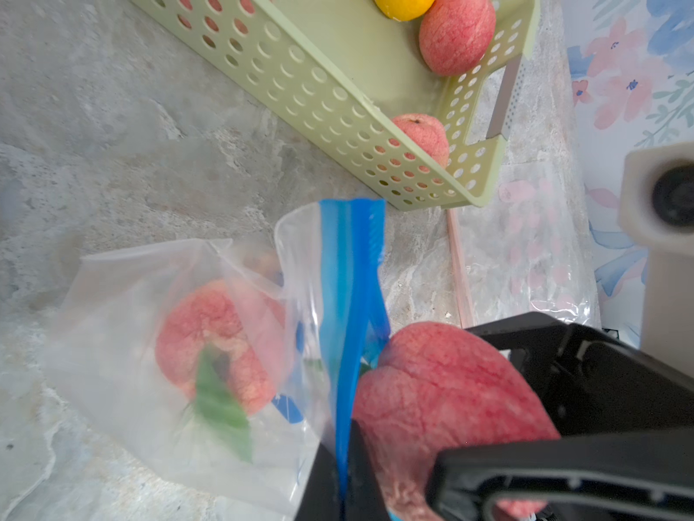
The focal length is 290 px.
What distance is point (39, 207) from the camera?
0.153 meters

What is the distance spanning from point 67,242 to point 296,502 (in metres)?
0.223

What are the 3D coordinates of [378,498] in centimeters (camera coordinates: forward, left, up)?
(6.3, -0.7, -4.9)

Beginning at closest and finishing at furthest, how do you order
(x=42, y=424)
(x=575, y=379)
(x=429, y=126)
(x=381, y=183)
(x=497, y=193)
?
(x=575, y=379) < (x=42, y=424) < (x=429, y=126) < (x=381, y=183) < (x=497, y=193)

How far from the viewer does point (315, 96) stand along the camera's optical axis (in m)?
0.183

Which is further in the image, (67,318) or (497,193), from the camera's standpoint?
(497,193)

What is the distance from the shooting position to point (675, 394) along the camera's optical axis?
3.76 inches

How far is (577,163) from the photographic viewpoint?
1.579 ft

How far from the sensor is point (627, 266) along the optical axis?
51.0 cm

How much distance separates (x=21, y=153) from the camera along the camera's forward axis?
15.0 centimetres

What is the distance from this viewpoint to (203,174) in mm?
194

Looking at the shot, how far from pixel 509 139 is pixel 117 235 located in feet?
1.392

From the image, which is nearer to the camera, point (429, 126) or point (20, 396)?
point (20, 396)

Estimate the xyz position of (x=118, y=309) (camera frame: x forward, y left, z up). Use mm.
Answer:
(169, 134, -27)

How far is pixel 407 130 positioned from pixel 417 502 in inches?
8.40

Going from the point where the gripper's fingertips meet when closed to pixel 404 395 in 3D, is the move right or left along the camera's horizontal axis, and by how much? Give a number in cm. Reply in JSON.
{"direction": "right", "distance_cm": 1.8}

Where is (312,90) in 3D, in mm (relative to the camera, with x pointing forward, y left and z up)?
(181, 22, 98)

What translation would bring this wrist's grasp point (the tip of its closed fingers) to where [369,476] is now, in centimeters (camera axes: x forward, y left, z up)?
(-2.6, -0.6, 0.4)

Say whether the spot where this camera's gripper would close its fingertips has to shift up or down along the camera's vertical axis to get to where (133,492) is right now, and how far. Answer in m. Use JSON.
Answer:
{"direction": "down", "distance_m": 0.078}

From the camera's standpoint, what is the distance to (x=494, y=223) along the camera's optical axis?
358 millimetres

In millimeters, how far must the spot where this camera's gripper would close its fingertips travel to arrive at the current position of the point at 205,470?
153

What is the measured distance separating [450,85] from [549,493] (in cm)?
33.6

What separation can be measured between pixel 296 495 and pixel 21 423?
17.3 cm

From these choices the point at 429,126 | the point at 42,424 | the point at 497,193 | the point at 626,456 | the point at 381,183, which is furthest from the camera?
the point at 497,193

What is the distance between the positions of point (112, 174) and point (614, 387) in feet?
0.869

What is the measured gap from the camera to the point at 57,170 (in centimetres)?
15.7
